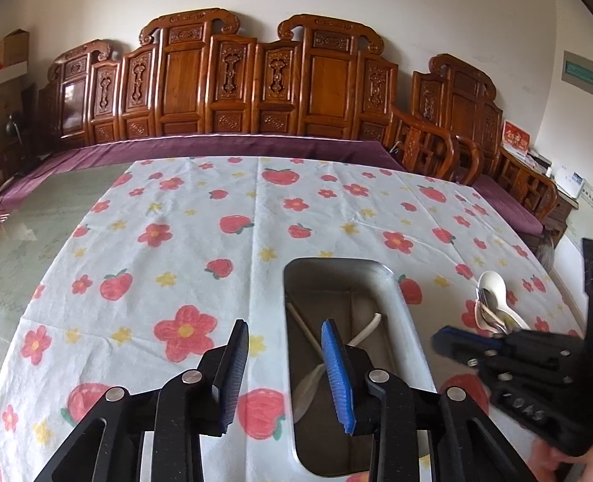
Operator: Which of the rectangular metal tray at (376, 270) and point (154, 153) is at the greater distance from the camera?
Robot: point (154, 153)
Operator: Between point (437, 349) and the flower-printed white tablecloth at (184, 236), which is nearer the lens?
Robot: point (437, 349)
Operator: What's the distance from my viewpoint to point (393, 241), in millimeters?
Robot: 415 millimeters
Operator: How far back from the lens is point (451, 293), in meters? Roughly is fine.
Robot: 0.33 meters
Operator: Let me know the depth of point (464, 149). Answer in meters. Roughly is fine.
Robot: 0.83 meters
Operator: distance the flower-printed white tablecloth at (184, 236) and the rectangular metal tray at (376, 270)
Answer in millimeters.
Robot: 270 millimeters
